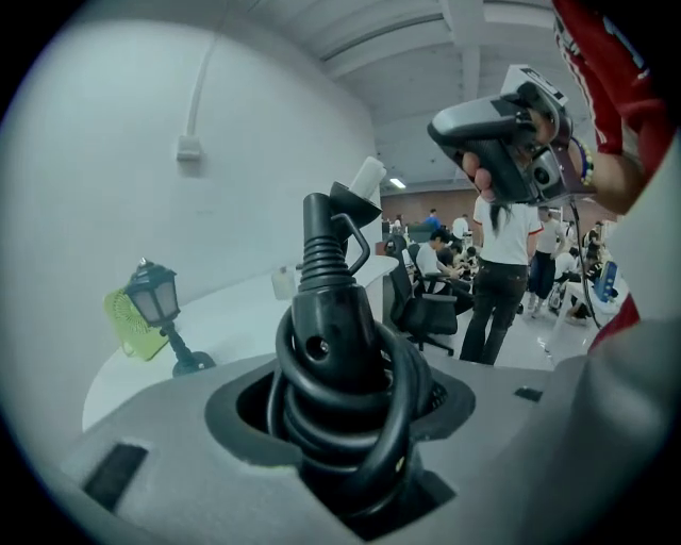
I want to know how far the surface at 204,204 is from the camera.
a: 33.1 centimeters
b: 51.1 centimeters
b
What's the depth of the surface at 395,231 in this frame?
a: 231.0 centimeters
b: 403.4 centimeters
b
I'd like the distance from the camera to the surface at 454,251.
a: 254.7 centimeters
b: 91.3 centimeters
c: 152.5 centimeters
a
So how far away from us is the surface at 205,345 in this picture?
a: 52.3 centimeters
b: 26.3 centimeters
b
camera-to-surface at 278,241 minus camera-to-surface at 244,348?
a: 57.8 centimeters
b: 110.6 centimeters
a
